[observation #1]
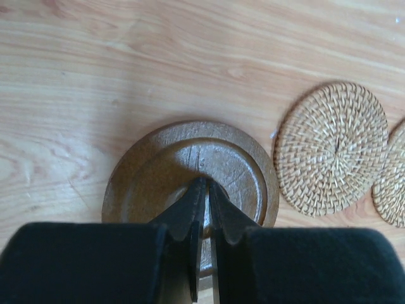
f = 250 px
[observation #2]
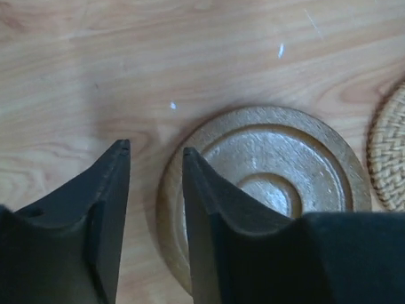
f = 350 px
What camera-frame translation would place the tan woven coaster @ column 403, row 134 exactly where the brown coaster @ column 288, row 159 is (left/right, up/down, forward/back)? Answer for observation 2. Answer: left: 62 mm, then down: 13 mm, then back: 2 mm
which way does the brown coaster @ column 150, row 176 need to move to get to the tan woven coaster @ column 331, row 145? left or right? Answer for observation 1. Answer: right
